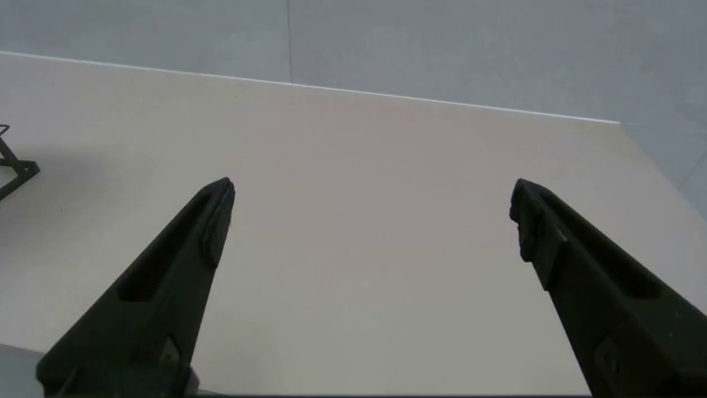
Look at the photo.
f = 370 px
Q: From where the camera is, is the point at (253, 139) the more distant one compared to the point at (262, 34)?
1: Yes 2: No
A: 2
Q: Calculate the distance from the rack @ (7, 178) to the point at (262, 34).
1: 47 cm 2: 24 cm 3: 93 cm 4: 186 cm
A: 1
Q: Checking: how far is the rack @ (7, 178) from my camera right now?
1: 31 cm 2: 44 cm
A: 2
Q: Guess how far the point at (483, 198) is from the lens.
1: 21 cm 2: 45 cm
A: 2
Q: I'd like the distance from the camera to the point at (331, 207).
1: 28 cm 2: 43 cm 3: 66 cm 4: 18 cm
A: 2
